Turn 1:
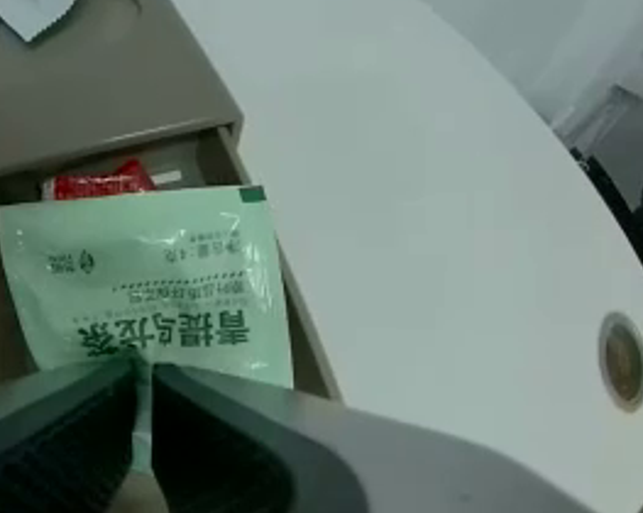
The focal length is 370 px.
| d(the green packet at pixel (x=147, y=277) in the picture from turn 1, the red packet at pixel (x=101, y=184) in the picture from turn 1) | 6 cm. |
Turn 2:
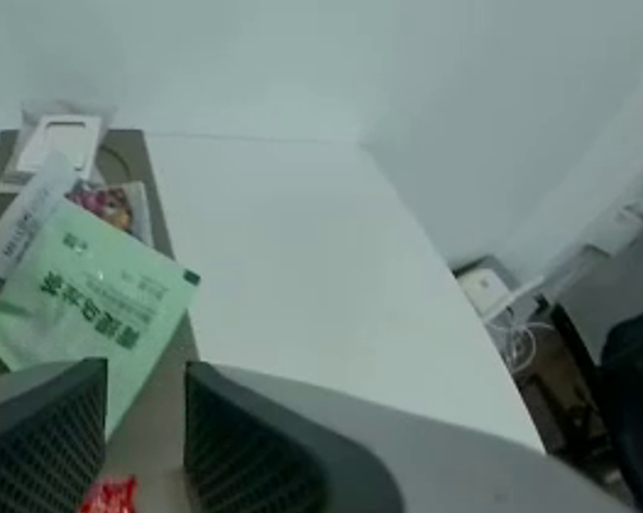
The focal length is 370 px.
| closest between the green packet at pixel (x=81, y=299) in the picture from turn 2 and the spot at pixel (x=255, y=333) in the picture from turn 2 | The green packet at pixel (x=81, y=299) in the picture from turn 2. |
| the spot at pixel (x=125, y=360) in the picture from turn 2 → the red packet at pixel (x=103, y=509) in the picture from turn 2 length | 7 cm. |
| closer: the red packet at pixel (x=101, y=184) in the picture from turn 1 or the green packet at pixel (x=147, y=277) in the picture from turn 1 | The green packet. |
